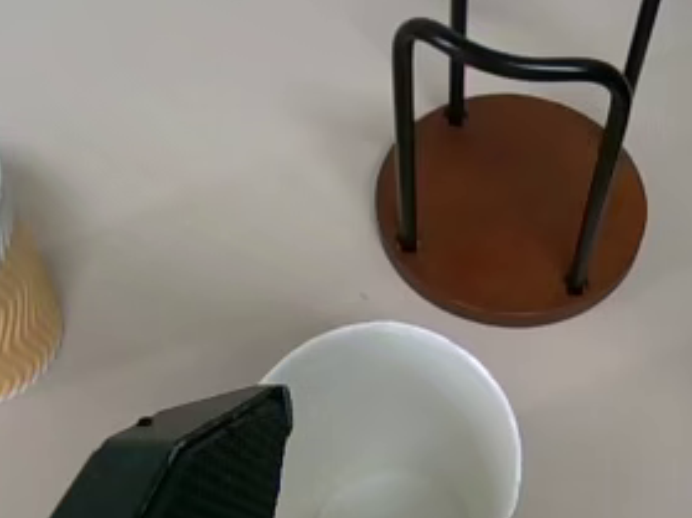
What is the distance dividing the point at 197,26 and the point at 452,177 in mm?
138

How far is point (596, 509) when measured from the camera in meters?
0.32

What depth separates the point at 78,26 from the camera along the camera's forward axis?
1.479ft

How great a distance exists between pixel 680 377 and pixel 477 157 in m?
0.12

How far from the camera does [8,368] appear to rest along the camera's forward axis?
0.33m

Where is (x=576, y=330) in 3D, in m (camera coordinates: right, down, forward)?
(0.086, 0.027, 0.354)

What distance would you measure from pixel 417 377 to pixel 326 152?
6.33 inches

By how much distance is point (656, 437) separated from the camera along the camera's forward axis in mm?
330

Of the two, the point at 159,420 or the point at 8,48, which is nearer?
the point at 159,420

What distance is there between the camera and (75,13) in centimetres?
45.4

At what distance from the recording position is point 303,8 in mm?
446

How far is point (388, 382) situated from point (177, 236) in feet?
0.48

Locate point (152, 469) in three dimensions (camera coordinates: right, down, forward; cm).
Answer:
(-1.5, 1.7, 7.8)

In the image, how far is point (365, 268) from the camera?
0.38 meters

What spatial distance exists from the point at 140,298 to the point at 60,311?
28 millimetres

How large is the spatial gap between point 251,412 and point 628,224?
29.7 centimetres

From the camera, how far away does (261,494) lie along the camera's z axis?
0.10 metres

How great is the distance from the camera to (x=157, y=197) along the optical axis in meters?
0.40

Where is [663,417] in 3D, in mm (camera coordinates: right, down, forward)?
(113, 57, 333)
